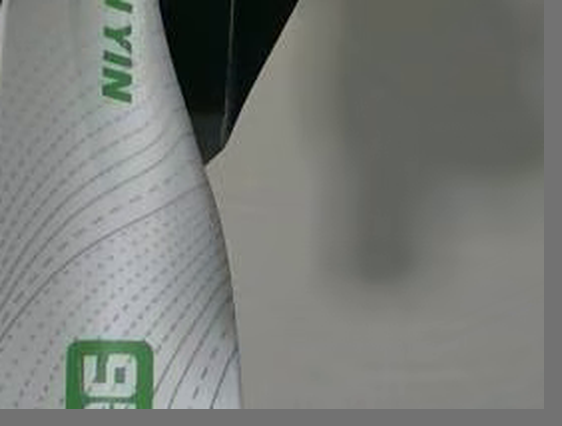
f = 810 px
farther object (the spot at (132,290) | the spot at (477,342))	The spot at (477,342).
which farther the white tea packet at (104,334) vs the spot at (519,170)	The spot at (519,170).
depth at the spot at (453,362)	413 mm.
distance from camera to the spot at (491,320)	401 mm.
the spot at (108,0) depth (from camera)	68 mm.
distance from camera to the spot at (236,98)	79 mm.
